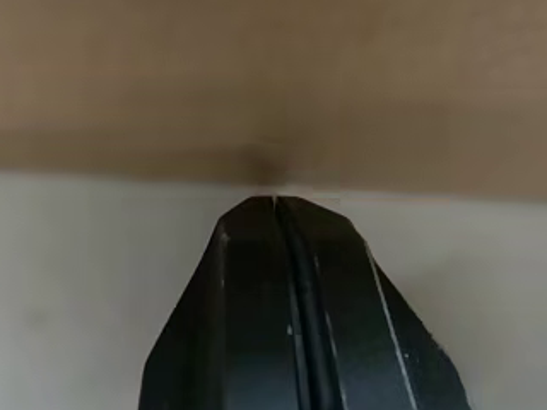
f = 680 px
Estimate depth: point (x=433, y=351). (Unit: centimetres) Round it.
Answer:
7 cm
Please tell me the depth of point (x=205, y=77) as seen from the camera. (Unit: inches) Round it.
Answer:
3 in
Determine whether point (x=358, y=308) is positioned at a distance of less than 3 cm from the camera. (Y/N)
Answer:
N
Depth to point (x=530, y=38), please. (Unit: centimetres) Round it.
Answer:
7 cm
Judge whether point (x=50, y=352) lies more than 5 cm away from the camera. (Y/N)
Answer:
Y
